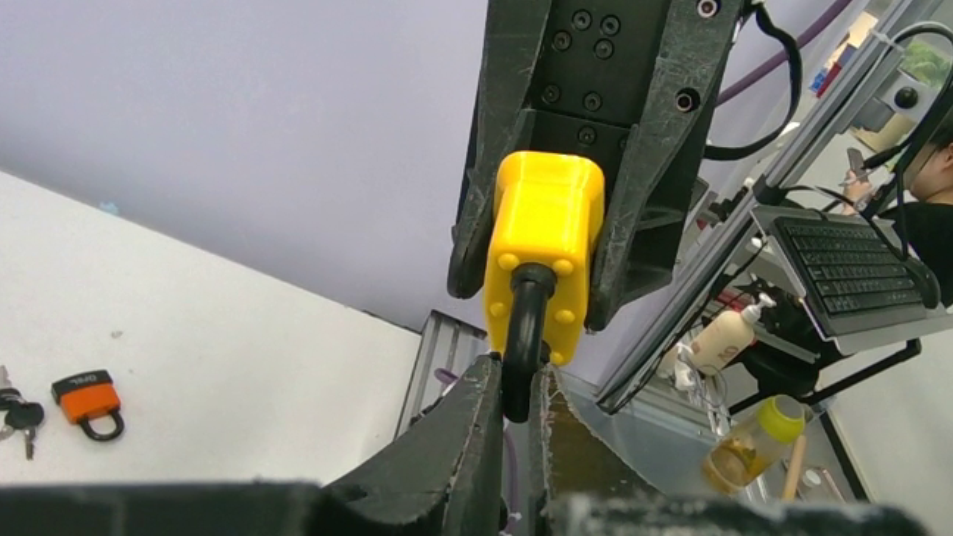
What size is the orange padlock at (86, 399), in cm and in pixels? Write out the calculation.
Physical span ~ 6.6 cm
Edge pixels: (78, 375), (101, 440)
Apparent span = sqrt((101 - 78)**2 + (440 - 375)**2) = 69 px
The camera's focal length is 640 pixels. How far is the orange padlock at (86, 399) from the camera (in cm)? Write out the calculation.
Distance = focal length * physical span / apparent span = 640 * 6.6 / 69 = 61.2 cm
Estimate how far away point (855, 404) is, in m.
2.762
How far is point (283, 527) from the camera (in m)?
0.033
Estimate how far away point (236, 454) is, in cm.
63.9
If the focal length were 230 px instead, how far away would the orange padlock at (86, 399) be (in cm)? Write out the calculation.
Distance = focal length * physical span / apparent span = 230 * 6.6 / 69 = 22.0 cm
